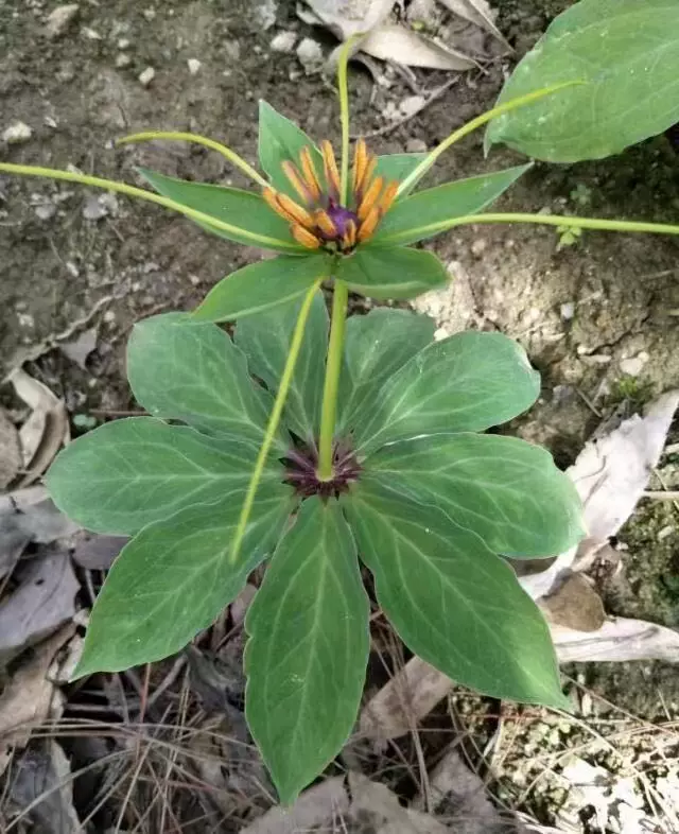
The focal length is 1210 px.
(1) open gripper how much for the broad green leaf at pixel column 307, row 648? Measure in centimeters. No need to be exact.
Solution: Close to 4 centimeters.
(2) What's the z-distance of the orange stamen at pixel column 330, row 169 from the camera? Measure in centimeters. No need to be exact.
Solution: 32 centimeters, roughly.
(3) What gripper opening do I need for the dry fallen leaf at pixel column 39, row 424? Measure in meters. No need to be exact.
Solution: 0.02 meters or so.
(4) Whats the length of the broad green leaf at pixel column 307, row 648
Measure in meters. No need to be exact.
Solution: 0.10 meters, roughly.
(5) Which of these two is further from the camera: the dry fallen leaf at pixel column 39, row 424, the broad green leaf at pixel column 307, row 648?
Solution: the dry fallen leaf
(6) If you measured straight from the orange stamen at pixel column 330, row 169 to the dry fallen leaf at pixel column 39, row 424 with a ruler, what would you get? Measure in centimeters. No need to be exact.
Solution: Roughly 25 centimeters.
